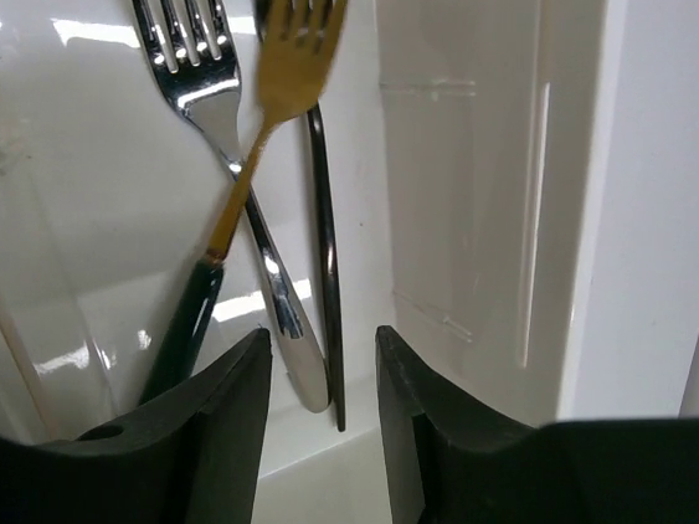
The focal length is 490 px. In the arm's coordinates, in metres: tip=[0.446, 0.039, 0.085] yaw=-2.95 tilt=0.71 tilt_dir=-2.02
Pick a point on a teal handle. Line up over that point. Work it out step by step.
Teal handle: pixel (173, 366)
Where the gripper would land: (271, 291)
Error right in the image ≈ -0.040 m
Error up in the image ≈ -0.018 m
Image right, in the arm's axes = (cos(yaw), sin(yaw)) = (cos(-2.95), sin(-2.95)) = (-0.982, -0.190)
Image up, in the arm's axes = (-sin(yaw), cos(yaw)) = (0.190, -0.982)
Move = error right · image right + error up · image up = -0.040 · (-0.982, -0.190) + (-0.018) · (0.190, -0.982) = (0.036, 0.025) m
Goal = tip + move = (0.446, 0.039) + (0.036, 0.025) = (0.482, 0.064) m
Distance to move = √(0.036² + 0.025²) = 0.044 m
Lined up before moving (within 0.02 m)? 0.044 ≥ 0.02, so no
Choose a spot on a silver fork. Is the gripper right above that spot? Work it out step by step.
Silver fork: pixel (201, 90)
Where the gripper would land: (271, 291)
Error right in the image ≈ -0.021 m
Error up in the image ≈ 0.072 m
Image right, in the arm's axes = (cos(yaw), sin(yaw)) = (cos(-2.95), sin(-2.95)) = (-0.982, -0.190)
Image up, in the arm's axes = (-sin(yaw), cos(yaw)) = (0.190, -0.982)
Move = error right · image right + error up · image up = -0.021 · (-0.982, -0.190) + 0.072 · (0.190, -0.982) = (0.034, -0.067) m
Goal = tip + move = (0.446, 0.039) + (0.034, -0.067) = (0.480, -0.028) m
Distance to move = √(0.034² + (-0.067)²) = 0.075 m
Lined up (within 0.02 m)? 0.075 ≥ 0.02, so no
